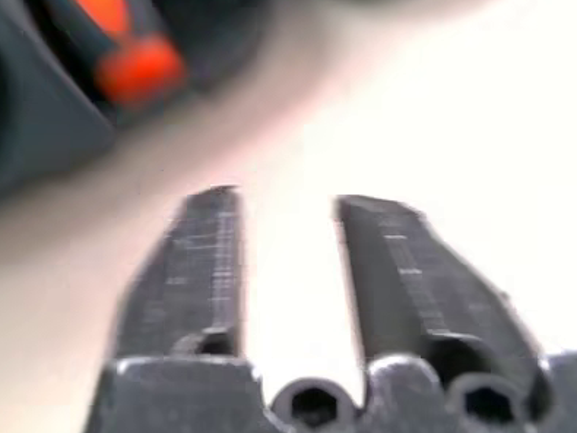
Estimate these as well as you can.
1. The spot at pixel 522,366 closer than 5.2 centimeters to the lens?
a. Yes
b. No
b.
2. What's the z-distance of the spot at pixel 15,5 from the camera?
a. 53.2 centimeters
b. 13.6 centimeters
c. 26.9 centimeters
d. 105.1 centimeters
b.
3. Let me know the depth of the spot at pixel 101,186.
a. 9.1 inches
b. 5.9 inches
b.
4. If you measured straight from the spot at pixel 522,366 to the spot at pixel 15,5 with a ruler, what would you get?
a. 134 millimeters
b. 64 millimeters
a.
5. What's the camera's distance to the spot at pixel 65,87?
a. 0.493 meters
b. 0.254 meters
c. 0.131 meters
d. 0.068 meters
c.
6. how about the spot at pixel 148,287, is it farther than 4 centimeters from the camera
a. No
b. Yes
b.
